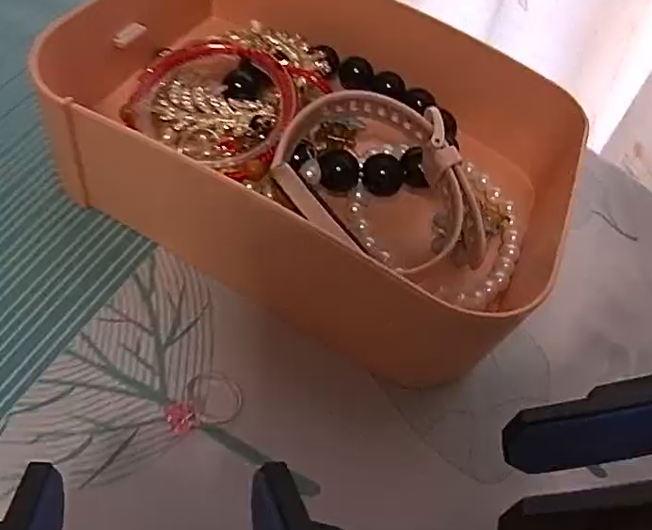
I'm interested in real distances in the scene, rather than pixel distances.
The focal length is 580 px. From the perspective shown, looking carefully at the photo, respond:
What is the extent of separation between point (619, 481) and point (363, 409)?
0.102 m

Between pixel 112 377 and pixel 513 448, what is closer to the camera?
pixel 513 448

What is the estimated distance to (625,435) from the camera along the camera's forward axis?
0.402 feet

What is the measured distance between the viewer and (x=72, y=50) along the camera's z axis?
7.26 inches

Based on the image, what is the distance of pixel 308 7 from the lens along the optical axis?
24.1 cm

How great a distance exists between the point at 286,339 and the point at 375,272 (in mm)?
49

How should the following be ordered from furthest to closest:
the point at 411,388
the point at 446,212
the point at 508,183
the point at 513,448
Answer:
the point at 508,183 → the point at 446,212 → the point at 411,388 → the point at 513,448

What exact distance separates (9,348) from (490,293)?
160 mm

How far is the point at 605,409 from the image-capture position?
12.2cm

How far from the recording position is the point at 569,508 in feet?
0.336

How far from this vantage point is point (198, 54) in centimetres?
21.3

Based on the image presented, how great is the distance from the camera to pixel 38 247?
0.178m

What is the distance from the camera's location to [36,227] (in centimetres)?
18.2

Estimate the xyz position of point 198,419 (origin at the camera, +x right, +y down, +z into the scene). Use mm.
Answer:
(-36, 44, 158)

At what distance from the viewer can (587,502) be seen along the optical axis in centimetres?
10.2

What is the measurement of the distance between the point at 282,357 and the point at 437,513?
6.8 cm

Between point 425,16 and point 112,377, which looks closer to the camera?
point 112,377

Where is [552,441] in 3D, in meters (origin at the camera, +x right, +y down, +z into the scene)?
(0.057, 0.040, 0.129)

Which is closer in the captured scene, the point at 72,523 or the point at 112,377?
the point at 72,523

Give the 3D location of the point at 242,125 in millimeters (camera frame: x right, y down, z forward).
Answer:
(-28, -50, 202)

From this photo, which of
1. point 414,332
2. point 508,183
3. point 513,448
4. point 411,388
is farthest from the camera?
point 508,183

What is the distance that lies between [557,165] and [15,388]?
21.4cm

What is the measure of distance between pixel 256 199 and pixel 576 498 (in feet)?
0.337
